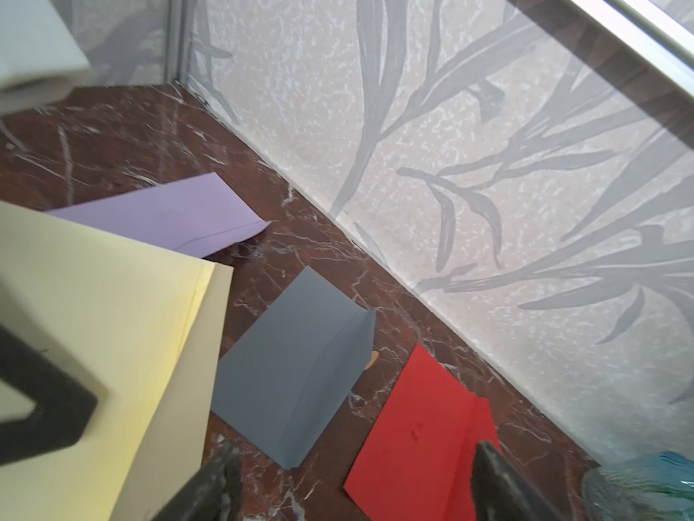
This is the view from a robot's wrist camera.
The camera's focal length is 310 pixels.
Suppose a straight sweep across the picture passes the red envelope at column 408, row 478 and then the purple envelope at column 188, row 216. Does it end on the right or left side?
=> left
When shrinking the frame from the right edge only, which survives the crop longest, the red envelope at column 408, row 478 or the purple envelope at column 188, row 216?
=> the purple envelope
